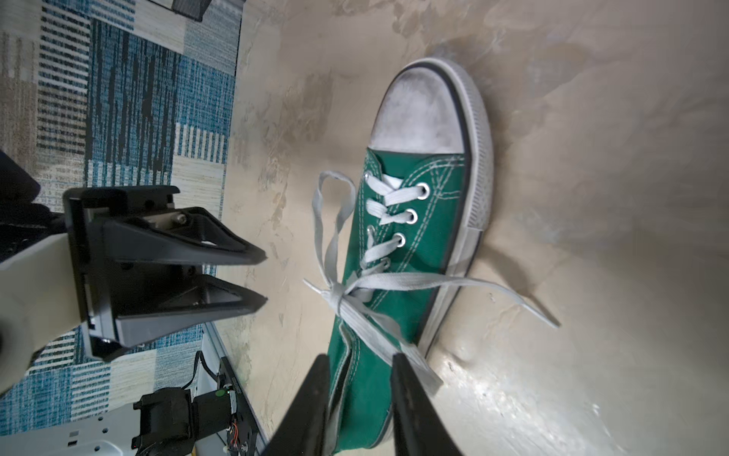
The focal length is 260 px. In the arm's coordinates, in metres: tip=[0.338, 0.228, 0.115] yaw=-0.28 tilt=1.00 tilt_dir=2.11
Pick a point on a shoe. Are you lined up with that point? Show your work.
Shoe: at (421, 203)
Spot straight below the gripper: (477, 327)
Offset right in the image ≈ -0.012 m
Offset up in the image ≈ 0.070 m
Image right, in the arm's axes = (cos(yaw), sin(yaw)) = (cos(-0.28), sin(-0.28)) = (0.961, -0.276)
Image up, in the arm's axes = (-sin(yaw), cos(yaw)) = (0.276, 0.961)
Move = offset right · image right + offset up · image up = -0.012 · (0.961, -0.276) + 0.070 · (0.276, 0.961) = (0.008, 0.071) m
Goal = tip + move = (0.338, 0.228) + (0.008, 0.071) = (0.346, 0.299) m
Length of the move = √(0.008² + 0.071²) = 0.071 m
Lined up (within 0.02 m)? 0.071 ≥ 0.02, so no
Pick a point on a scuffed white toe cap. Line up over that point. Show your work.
Scuffed white toe cap: at (416, 122)
Spot straight below the gripper: (477, 327)
Offset right in the image ≈ -0.007 m
Offset up in the image ≈ 0.115 m
Image right, in the arm's axes = (cos(yaw), sin(yaw)) = (cos(-0.28), sin(-0.28)) = (0.961, -0.276)
Image up, in the arm's axes = (-sin(yaw), cos(yaw)) = (0.276, 0.961)
Move = offset right · image right + offset up · image up = -0.007 · (0.961, -0.276) + 0.115 · (0.276, 0.961) = (0.025, 0.112) m
Goal = tip + move = (0.338, 0.228) + (0.025, 0.112) = (0.363, 0.340) m
Length of the move = √(0.025² + 0.112²) = 0.115 m
Lined up before the move (within 0.02 m)? 0.115 ≥ 0.02, so no
